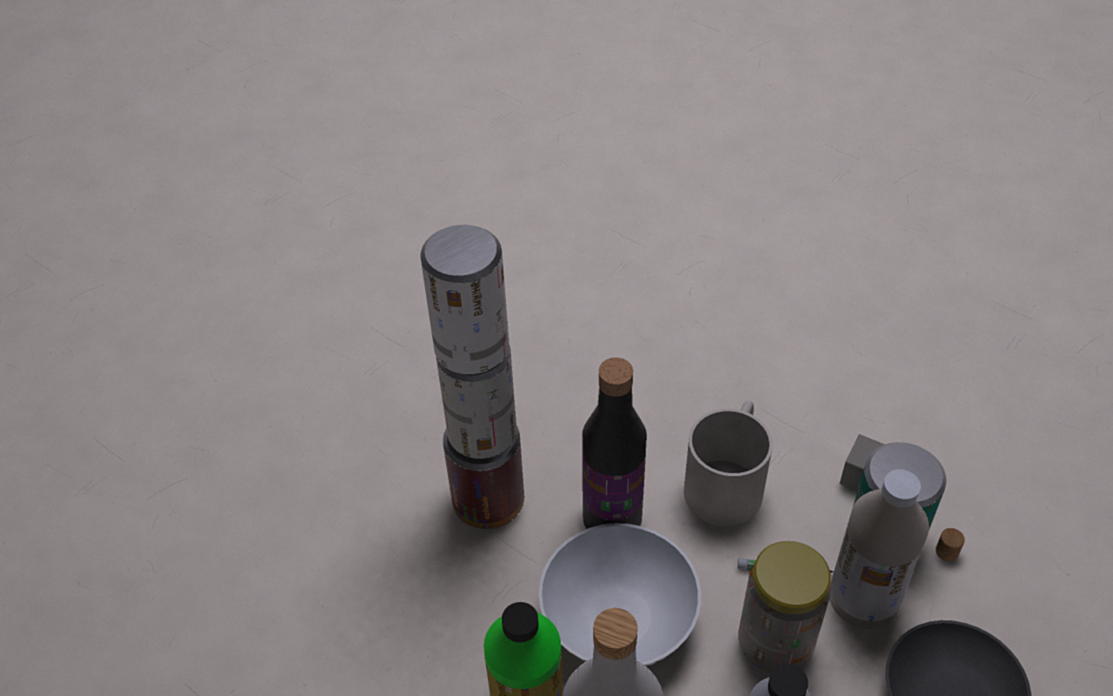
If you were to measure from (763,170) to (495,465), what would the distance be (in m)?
0.628

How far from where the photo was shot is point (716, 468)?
126.9 cm

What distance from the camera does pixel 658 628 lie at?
115.0cm

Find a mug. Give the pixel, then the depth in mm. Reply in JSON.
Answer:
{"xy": [728, 453], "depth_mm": 1264}

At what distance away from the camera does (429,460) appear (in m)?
1.288

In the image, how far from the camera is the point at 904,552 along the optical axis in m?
1.051

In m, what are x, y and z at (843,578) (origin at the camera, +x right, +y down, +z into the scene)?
(0.262, 0.210, 1.121)

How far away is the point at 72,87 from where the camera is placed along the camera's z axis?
1.717 metres

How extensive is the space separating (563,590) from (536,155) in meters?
0.651

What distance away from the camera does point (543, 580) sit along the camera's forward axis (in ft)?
3.729

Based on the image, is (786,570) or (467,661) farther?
(467,661)

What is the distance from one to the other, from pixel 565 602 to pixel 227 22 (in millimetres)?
1089

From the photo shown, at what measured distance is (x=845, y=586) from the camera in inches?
44.21

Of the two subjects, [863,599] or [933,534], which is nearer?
[863,599]

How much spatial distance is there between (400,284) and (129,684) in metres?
0.544

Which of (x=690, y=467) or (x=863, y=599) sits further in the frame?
(x=690, y=467)

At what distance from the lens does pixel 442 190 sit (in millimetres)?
1562

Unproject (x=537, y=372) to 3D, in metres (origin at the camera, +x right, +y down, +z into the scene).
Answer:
(-0.021, 0.027, 1.362)

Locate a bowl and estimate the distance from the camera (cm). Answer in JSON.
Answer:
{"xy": [623, 581], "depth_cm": 118.4}
